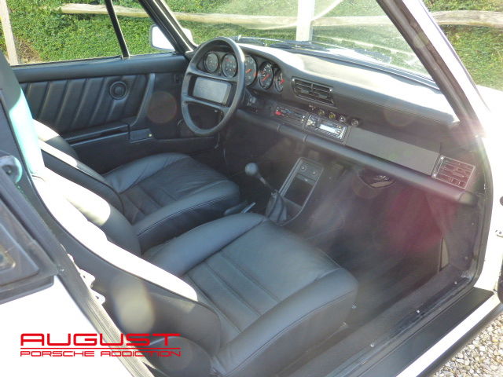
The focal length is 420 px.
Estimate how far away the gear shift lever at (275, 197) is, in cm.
151.3
